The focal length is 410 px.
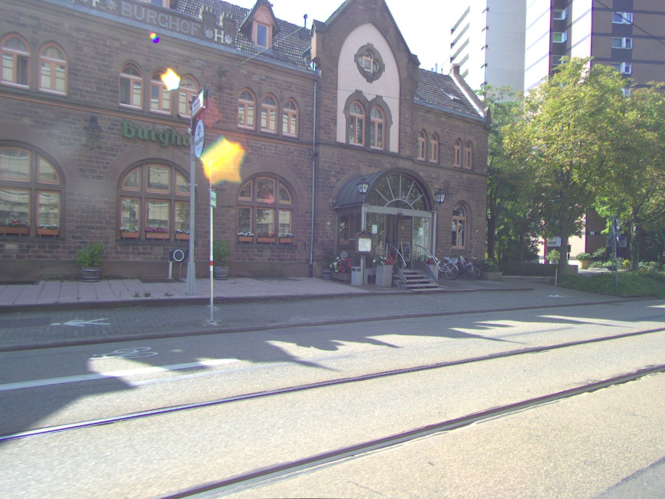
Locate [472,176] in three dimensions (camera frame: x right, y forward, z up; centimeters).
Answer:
(742, 2222, 369)

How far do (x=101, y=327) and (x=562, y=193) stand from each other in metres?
20.7

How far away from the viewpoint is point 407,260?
18.6 m

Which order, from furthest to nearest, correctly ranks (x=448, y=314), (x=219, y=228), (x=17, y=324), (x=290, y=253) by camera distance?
(x=290, y=253), (x=219, y=228), (x=448, y=314), (x=17, y=324)

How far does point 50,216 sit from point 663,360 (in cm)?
1488

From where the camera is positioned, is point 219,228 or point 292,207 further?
point 292,207

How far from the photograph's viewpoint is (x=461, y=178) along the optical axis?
21.7 metres

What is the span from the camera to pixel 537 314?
11268 millimetres

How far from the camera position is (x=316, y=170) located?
1644 cm

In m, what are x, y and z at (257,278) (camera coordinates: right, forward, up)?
(-2.65, 14.24, -0.98)

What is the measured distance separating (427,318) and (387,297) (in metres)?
2.70

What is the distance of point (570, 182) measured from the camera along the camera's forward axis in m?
22.2

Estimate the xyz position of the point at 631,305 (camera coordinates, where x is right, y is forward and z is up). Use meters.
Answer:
(9.88, 14.13, -1.78)

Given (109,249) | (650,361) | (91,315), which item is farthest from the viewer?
(109,249)

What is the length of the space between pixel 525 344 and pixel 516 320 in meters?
2.90

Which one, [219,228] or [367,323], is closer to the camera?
[367,323]

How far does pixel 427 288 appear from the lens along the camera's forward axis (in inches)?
580

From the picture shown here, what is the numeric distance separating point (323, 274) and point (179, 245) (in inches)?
216

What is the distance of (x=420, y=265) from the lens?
1596 centimetres

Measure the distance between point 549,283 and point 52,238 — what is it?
70.5ft

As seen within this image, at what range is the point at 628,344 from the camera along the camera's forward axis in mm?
7437

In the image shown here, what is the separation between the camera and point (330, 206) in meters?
16.2

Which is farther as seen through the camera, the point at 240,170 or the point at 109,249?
the point at 240,170
